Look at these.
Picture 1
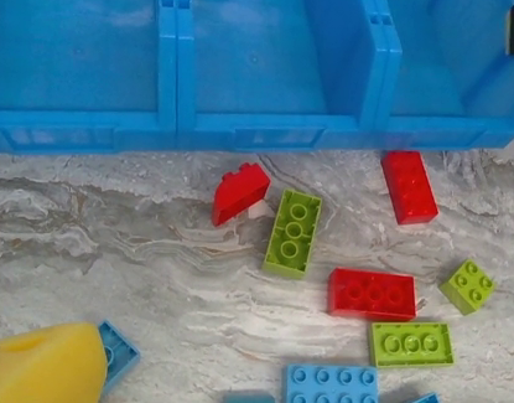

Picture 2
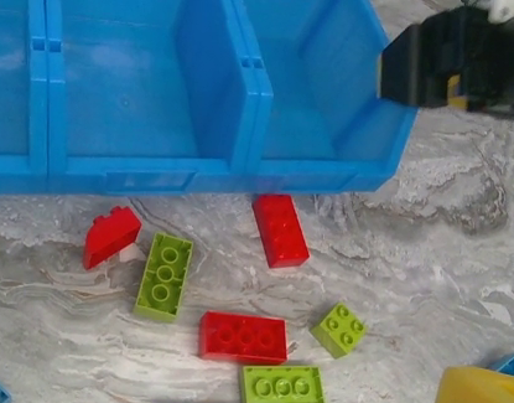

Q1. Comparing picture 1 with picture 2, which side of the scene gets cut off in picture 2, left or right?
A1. left

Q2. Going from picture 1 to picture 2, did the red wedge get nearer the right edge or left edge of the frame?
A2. left edge

